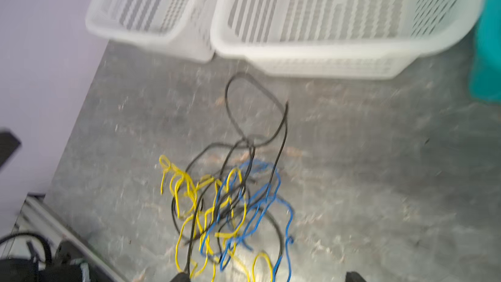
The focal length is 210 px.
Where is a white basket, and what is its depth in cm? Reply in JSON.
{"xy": [346, 34], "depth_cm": 29.9}
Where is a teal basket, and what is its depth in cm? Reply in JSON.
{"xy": [500, 65], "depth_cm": 14.8}
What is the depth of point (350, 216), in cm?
26.0
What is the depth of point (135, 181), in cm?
40.9
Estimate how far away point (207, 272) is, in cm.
31.6
